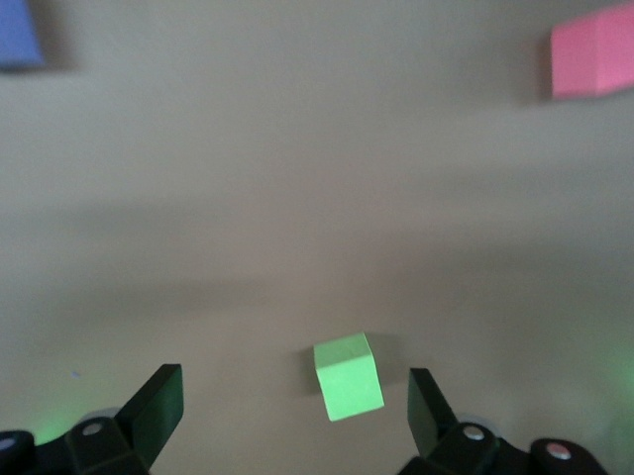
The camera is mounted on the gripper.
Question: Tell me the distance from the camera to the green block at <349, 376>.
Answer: 39.0cm

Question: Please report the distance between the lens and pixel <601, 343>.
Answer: 46.8cm

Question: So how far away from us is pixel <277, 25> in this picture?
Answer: 34.1cm

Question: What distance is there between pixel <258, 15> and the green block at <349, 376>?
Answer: 35.3cm

